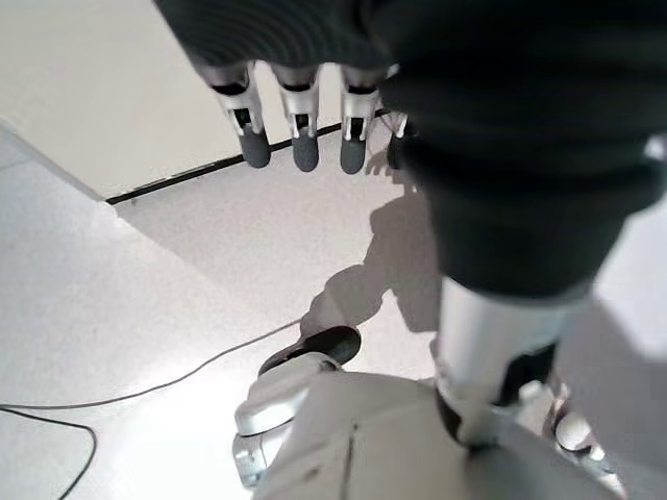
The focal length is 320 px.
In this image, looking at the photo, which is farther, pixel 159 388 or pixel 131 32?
pixel 159 388

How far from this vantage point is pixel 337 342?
0.574 metres

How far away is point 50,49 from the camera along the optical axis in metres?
0.367

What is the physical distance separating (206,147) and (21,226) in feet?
1.271

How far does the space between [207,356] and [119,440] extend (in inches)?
7.18

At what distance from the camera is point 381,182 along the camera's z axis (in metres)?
0.675

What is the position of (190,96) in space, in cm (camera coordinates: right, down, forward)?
(-21.2, -27.5, 49.3)

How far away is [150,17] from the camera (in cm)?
37.7

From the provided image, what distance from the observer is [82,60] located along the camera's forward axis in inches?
15.38

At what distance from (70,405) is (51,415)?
0.102ft

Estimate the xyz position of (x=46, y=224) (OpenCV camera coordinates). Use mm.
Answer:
(-542, -100, 619)

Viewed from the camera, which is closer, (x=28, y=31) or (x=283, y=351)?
(x=28, y=31)

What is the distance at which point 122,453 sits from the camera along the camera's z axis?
0.524 metres

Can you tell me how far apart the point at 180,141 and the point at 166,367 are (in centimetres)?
39.8

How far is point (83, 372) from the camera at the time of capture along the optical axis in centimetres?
55.3

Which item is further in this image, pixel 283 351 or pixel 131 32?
pixel 283 351

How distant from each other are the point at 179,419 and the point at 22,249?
1.438ft

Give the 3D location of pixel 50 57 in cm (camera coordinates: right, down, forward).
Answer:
(-32.5, -25.6, 37.4)

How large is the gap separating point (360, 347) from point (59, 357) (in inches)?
20.69

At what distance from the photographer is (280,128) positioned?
0.636 metres

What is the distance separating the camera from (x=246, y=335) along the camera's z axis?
1.943 ft
